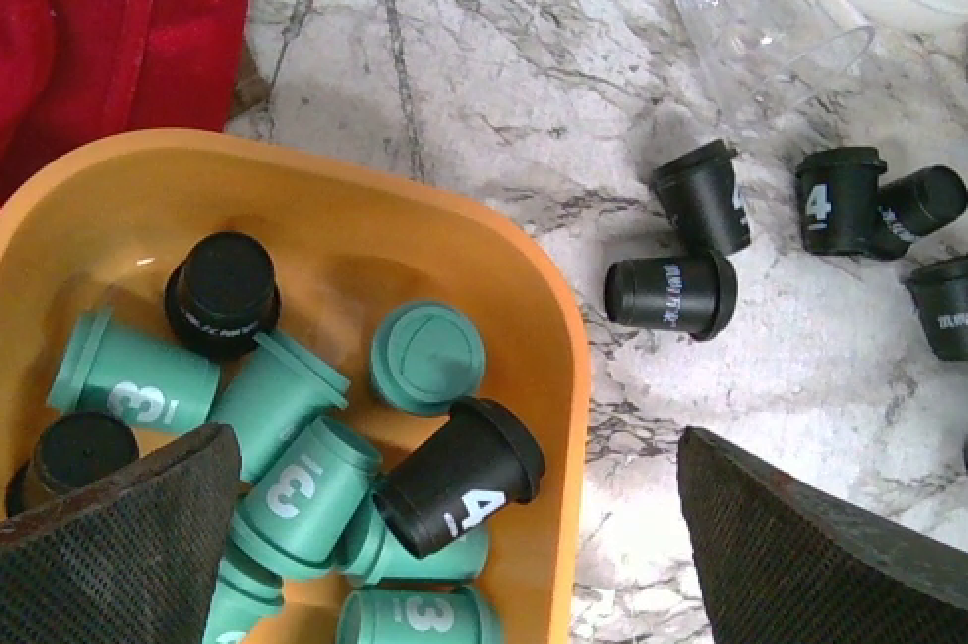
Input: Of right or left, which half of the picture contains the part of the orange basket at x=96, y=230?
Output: Left
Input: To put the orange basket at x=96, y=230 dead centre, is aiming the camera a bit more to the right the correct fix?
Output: No
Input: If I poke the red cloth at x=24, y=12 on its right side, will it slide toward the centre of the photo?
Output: No
